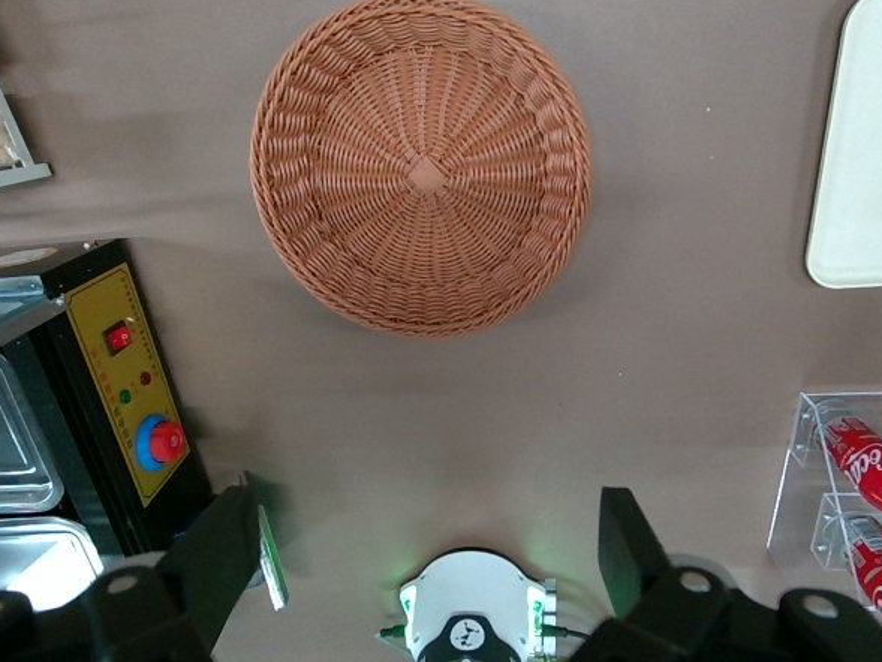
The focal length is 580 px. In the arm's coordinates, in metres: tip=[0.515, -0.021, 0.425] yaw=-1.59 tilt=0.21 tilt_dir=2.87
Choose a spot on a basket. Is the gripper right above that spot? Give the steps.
Basket: at (421, 161)
Spot straight below the gripper: (483, 210)
Error right in the picture ≈ -0.056 m
Error up in the picture ≈ 0.046 m
Picture right, in the arm's axes = (cos(yaw), sin(yaw)) = (cos(-1.59), sin(-1.59)) = (-0.019, -1.000)
Picture up, in the arm's axes = (-sin(yaw), cos(yaw)) = (1.000, -0.019)
Move = error right × picture right + error up × picture up = -0.056 × (-0.019, -1.000) + 0.046 × (1.000, -0.019) = (0.047, 0.055) m
Goal = tip + move = (0.515, -0.021) + (0.047, 0.055) = (0.562, 0.034) m
Length of the move = √(0.047² + 0.055²) = 0.072 m
Lined up (within 0.02 m)? 0.072 ≥ 0.02, so no
